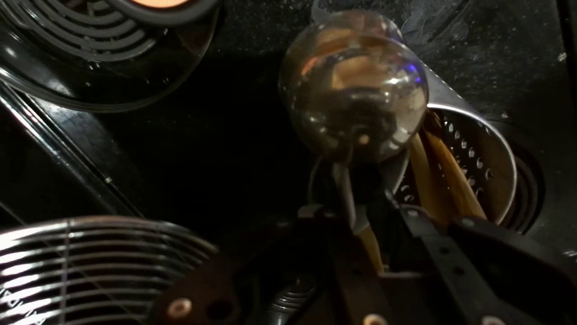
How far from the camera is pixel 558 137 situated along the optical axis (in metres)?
0.359

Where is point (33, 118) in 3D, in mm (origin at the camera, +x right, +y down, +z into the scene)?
(-293, -51, 377)

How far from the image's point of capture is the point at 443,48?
32.2cm

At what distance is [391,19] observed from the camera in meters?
0.313

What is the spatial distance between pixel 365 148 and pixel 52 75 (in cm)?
38.0

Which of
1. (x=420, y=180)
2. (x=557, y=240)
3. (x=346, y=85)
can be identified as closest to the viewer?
(x=346, y=85)

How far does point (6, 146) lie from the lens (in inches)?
14.46

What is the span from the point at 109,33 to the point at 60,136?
0.152 meters

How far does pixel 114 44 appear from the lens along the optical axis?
12.94 inches

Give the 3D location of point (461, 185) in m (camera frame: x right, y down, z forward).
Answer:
(0.104, 0.014, 0.203)

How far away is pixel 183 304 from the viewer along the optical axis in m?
0.082

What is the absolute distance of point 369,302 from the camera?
75 millimetres

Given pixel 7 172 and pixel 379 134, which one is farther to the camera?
pixel 7 172

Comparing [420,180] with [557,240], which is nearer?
[420,180]

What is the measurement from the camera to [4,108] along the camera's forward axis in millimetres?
364

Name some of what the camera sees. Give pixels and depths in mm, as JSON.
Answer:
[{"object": "shiny ladle", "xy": [356, 85], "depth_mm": 110}, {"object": "perforated metal utensil holder", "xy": [513, 180], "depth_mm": 186}]

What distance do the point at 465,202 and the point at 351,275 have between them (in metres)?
0.141

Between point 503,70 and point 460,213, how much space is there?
0.684 feet
